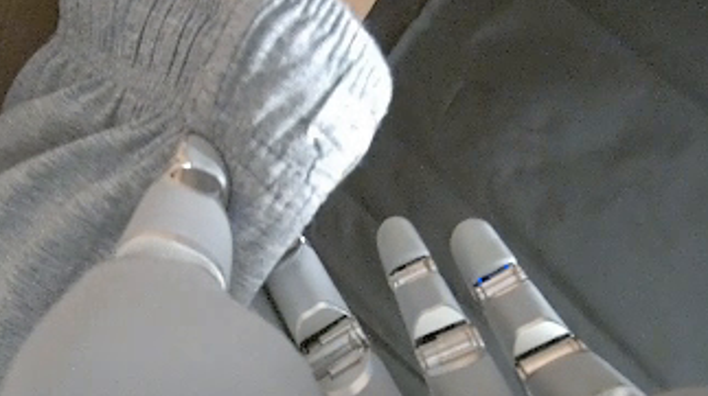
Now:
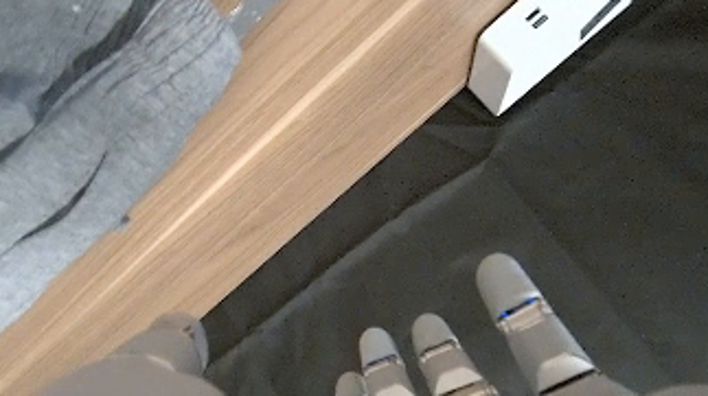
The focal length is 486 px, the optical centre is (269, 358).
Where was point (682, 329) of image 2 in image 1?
[656, 37]
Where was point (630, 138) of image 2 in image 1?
out of view
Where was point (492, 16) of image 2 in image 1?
out of view
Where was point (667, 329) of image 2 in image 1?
[644, 42]
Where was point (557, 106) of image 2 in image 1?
out of view
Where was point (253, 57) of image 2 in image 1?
out of view
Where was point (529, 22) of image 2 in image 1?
out of view
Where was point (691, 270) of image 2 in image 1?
out of view
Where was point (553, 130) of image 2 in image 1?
out of view
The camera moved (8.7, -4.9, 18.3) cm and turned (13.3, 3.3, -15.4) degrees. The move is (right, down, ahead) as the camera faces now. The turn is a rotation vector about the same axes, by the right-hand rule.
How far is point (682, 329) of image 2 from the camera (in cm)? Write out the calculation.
Match in image 1: (656, 37)
Lens distortion: small, but non-square pixels can throw off triangulation
Estimated depth ~ 41.4 cm
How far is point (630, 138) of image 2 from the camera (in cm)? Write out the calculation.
Match in image 1: out of view, so can't triangulate
Estimated depth ~ 44.4 cm
